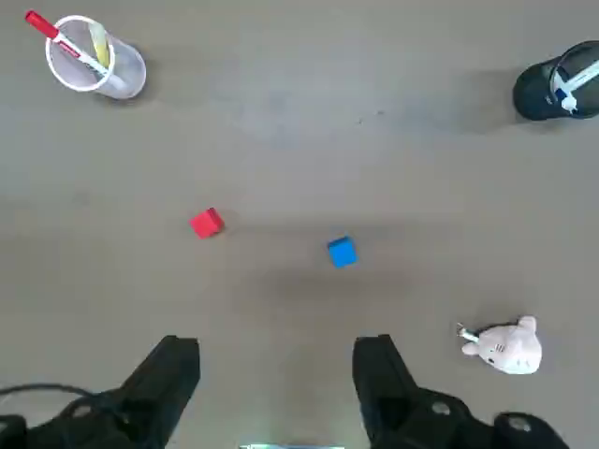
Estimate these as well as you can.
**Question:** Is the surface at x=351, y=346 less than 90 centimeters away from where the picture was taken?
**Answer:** yep

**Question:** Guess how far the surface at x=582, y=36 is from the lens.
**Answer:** 51.4 centimeters

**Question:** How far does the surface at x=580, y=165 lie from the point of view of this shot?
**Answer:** 55.0 centimeters

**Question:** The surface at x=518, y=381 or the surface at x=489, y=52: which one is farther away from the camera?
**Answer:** the surface at x=518, y=381

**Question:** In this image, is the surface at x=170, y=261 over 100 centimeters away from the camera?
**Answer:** nope

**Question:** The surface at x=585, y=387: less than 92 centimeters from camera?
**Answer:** yep

